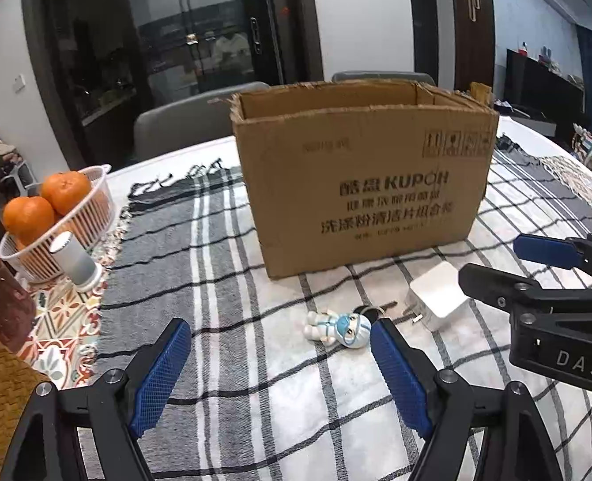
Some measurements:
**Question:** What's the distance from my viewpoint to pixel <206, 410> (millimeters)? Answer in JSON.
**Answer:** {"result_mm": 166}

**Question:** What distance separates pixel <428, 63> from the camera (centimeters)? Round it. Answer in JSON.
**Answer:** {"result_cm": 226}

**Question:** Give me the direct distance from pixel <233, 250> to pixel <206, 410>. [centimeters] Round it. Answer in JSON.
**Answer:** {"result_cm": 18}

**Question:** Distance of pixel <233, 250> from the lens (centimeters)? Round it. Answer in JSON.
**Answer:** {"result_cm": 30}

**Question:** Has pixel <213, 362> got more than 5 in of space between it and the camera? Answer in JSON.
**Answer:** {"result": true}

